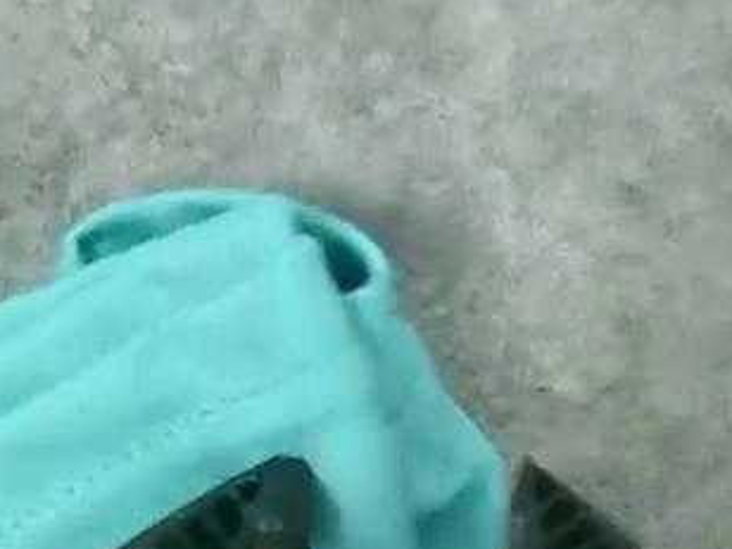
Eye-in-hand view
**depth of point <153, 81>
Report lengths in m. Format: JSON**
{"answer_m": 0.142}

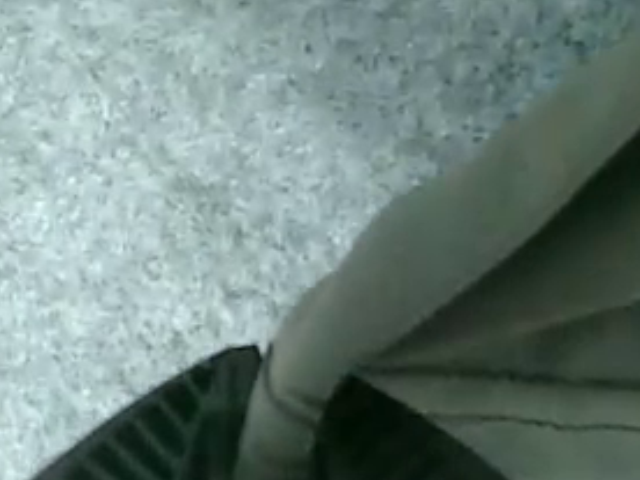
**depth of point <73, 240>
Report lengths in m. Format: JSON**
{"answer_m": 0.180}

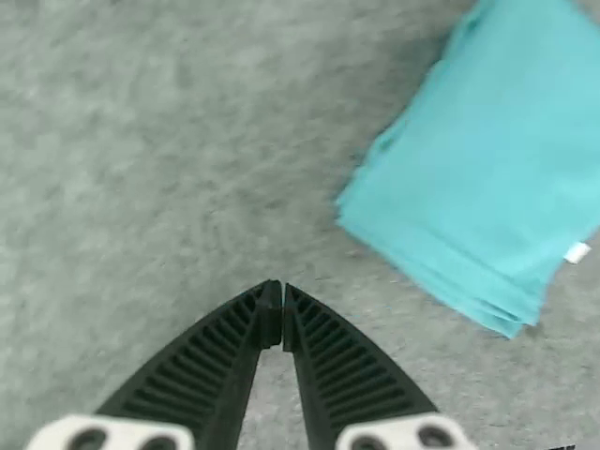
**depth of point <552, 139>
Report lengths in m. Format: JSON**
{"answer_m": 0.239}

